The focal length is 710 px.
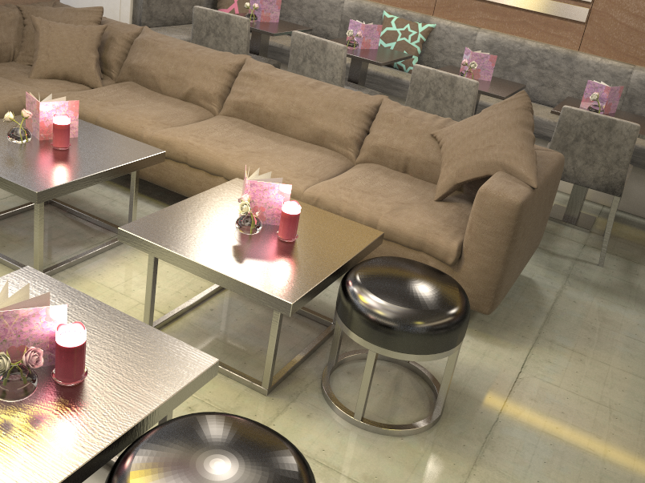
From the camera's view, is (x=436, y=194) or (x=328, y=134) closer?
(x=436, y=194)

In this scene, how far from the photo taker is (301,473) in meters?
1.45

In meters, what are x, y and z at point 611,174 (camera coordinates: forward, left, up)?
(3.46, -1.43, 0.33)

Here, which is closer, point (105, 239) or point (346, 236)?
point (346, 236)

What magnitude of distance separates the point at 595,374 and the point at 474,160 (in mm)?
950

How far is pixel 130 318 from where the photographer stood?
1856mm

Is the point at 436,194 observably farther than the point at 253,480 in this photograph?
Yes

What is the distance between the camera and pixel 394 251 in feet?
9.24

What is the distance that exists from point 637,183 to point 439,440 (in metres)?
2.83

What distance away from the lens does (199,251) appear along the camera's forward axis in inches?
88.0

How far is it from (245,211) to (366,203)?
68 centimetres

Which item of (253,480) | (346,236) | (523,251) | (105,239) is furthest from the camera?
(105,239)

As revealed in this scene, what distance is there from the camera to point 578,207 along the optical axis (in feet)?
13.4

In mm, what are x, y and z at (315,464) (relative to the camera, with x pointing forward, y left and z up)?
(2078, 19, -639)

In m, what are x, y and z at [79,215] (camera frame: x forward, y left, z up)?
(3.20, 1.08, 0.12)

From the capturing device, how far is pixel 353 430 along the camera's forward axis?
7.32ft

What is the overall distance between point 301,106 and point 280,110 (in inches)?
4.2

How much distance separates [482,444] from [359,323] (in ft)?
1.89

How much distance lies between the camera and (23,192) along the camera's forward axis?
246 cm

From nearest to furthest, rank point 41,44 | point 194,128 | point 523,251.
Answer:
point 523,251, point 194,128, point 41,44

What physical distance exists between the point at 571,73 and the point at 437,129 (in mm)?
1954

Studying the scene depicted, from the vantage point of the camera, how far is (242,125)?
347 centimetres

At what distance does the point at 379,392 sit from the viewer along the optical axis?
7.94 ft
